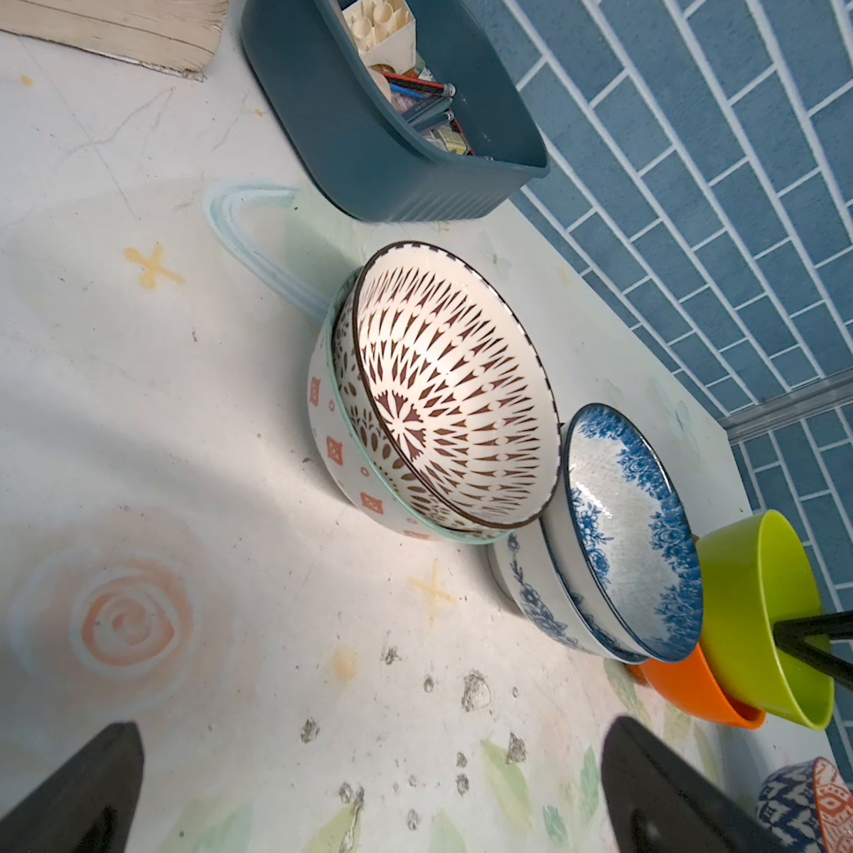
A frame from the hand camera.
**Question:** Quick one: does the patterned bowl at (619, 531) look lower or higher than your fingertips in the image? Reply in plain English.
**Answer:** The patterned bowl at (619, 531) is higher in the image.

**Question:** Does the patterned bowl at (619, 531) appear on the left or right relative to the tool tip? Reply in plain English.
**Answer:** To center on the patterned bowl at (619, 531), the arm must translate right.

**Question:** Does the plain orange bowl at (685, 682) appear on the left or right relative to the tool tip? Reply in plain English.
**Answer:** To center on the plain orange bowl at (685, 682), the arm must translate right.

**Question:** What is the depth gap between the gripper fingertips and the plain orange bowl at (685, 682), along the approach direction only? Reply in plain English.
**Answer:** The axial distance from the jaws to the plain orange bowl at (685, 682) is 125 millimeters.

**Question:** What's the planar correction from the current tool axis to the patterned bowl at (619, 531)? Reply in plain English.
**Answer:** In the gripper's frame, pointing the fingers straight at the patterned bowl at (619, 531) calls for a shift of 149 millimeters right and 78 millimeters down.

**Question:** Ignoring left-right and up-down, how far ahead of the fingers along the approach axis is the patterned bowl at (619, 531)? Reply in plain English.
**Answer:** Only counting the approach direction, the patterned bowl at (619, 531) is forward of the fingertip plane by 172 millimeters.

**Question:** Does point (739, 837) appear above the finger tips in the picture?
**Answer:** No.

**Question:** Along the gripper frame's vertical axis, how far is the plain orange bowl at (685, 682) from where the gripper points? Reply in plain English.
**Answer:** The up/down move of the end effector in its own frame that lines it up with the plain orange bowl at (685, 682) is 142 millimeters down.

